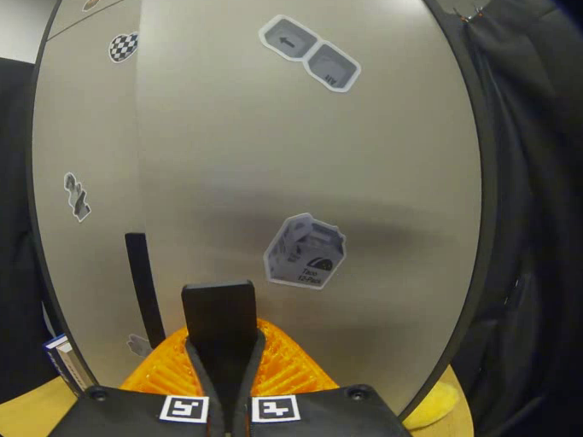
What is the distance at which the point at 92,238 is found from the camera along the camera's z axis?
255mm

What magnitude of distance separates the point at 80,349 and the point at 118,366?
0.284ft

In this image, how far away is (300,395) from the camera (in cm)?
7.3

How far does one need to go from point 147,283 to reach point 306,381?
18.8 centimetres

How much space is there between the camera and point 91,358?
31.0cm

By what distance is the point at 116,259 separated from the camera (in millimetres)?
257

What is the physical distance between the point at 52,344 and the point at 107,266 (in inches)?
17.43

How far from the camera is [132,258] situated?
0.703 ft

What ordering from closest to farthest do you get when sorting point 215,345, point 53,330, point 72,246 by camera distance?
point 215,345 → point 72,246 → point 53,330

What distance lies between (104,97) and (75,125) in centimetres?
5.7

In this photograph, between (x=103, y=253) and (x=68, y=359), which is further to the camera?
(x=68, y=359)

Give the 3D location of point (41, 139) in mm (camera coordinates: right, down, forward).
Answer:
(-324, -119, 235)

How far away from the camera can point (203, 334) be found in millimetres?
116

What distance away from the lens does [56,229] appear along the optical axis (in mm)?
259

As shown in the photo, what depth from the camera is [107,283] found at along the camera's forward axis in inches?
10.46

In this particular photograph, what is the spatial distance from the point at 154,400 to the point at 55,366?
2.276 ft

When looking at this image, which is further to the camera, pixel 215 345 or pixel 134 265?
pixel 134 265

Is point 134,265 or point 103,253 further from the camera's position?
point 103,253

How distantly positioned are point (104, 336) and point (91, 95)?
371 millimetres

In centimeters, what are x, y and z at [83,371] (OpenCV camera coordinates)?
(-45.0, 42.8, 40.5)

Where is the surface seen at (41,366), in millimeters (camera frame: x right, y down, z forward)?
(-1033, 801, 652)

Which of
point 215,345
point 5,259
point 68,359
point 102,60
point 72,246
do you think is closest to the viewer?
point 215,345

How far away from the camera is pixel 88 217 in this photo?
0.250 m
